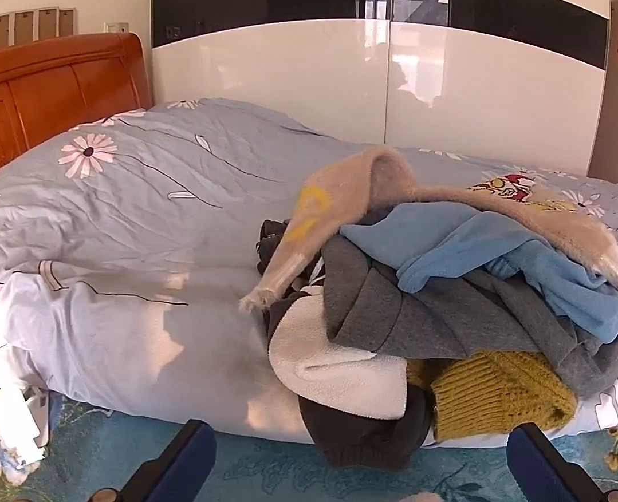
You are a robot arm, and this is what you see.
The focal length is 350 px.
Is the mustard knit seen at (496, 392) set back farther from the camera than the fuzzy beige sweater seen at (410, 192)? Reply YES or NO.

NO

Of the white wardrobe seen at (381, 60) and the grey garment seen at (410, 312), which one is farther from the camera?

white wardrobe

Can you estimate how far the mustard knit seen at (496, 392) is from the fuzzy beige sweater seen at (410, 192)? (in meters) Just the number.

0.246

